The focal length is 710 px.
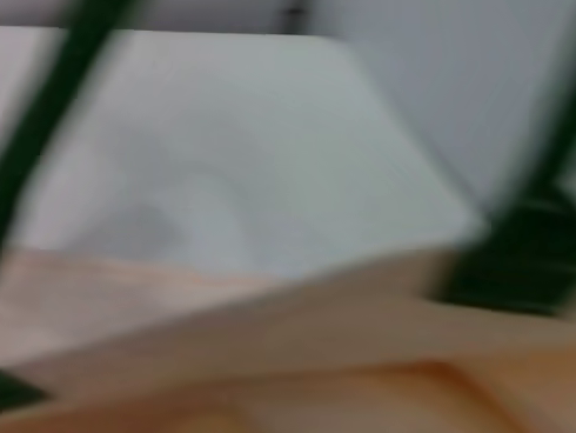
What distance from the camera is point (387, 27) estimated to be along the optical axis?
0.624m

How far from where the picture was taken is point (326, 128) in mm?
545

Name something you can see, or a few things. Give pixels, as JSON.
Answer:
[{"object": "handle", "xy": [521, 253]}]

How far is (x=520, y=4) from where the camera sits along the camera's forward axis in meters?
0.490

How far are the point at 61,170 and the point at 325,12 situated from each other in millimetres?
369

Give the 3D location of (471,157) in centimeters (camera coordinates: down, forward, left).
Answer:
(-4.6, 54.3, -14.2)

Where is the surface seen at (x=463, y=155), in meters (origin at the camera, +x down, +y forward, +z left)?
(-0.047, 0.551, -0.137)

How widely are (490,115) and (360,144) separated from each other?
3.88 inches

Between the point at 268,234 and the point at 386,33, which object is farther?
the point at 386,33

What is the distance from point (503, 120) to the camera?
0.512m

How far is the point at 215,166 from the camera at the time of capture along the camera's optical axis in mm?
479

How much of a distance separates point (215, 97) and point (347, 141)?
0.107 m

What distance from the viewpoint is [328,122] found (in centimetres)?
55.1

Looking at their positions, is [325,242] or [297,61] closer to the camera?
[325,242]

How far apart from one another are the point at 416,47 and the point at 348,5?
4.57 inches

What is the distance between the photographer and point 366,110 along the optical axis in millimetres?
580

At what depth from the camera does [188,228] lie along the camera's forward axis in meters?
0.426
